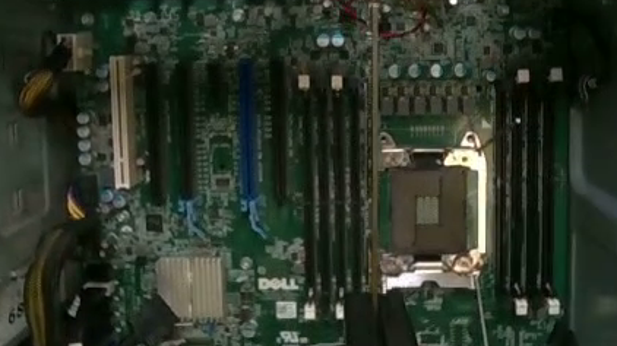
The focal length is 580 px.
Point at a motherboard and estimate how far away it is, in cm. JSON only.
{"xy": [227, 146], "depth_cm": 38.3}
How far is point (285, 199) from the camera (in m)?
0.382
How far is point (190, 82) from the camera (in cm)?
38.0
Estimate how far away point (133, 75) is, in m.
0.374
